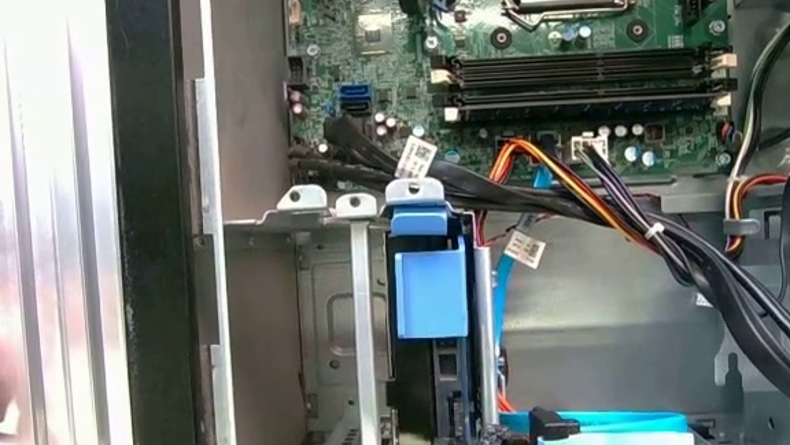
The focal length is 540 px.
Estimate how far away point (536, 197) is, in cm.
24.6
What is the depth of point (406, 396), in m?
0.170
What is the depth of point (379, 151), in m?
0.242
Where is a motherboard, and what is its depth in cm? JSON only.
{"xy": [467, 32], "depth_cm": 30.1}
